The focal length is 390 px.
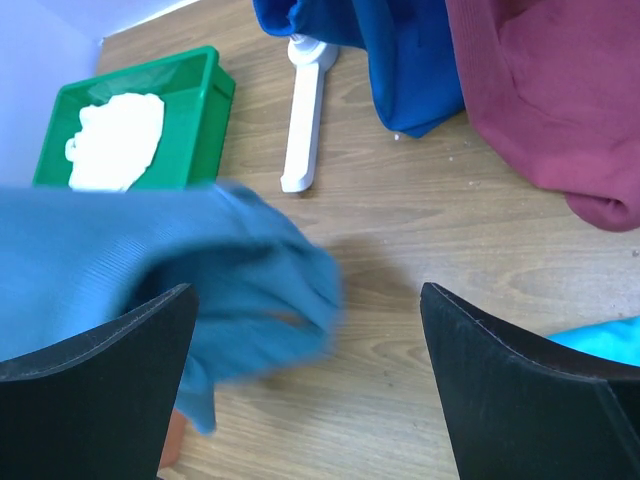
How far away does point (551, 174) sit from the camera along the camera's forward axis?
1.066ft

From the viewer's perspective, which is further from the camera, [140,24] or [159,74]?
[140,24]

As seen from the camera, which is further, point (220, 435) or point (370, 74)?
point (220, 435)

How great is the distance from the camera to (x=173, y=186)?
56.8 cm

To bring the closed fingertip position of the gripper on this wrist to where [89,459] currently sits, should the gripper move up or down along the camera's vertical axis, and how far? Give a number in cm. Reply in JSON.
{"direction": "down", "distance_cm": 2.7}

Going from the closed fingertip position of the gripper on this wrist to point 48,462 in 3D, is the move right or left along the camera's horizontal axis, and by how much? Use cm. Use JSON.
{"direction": "left", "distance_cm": 4.4}

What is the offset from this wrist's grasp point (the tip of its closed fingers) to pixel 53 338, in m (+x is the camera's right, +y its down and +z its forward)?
(-0.128, 0.028, 0.044)

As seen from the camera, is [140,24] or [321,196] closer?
[321,196]

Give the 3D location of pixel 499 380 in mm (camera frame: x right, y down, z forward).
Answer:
(38, 30, 84)

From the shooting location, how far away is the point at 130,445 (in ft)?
0.33

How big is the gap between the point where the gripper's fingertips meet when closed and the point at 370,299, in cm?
25.3

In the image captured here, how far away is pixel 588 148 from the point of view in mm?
317

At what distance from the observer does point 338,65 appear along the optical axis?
0.48 metres

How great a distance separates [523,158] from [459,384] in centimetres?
28.1

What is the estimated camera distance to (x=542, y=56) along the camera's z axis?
1.130ft

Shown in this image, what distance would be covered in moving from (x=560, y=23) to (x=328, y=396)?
0.41 metres

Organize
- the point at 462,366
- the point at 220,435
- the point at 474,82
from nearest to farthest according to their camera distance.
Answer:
1. the point at 462,366
2. the point at 474,82
3. the point at 220,435

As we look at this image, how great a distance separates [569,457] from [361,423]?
0.34 m

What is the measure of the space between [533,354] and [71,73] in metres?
0.95

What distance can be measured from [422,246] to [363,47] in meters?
0.19

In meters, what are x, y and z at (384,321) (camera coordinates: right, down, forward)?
(0.060, 0.077, 0.382)

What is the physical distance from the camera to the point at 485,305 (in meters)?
0.34

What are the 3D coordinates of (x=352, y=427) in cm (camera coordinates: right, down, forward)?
(2.8, 17.7, 37.3)

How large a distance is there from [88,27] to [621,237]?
0.95 m

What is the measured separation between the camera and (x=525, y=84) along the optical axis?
0.34 m

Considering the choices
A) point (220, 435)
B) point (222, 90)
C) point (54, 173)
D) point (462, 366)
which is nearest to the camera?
point (462, 366)

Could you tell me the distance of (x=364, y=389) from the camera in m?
0.38
